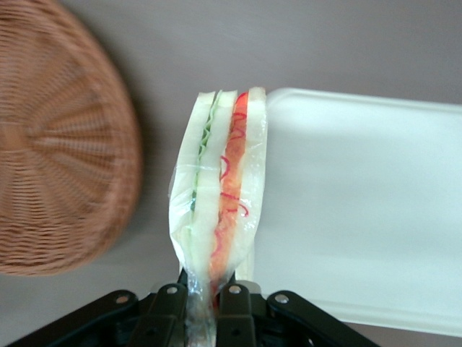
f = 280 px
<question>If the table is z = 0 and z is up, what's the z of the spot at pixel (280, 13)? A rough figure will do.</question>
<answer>0 cm</answer>
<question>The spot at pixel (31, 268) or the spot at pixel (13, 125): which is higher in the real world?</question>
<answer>the spot at pixel (31, 268)</answer>
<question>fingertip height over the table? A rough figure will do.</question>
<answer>15 cm</answer>
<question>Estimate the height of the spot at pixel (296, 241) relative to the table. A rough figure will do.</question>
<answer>0 cm</answer>
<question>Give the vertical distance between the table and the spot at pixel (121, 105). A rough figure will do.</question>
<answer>6 cm</answer>
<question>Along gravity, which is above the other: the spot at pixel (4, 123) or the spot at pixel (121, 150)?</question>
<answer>the spot at pixel (121, 150)</answer>
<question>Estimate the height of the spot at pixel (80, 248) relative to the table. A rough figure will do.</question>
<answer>5 cm</answer>
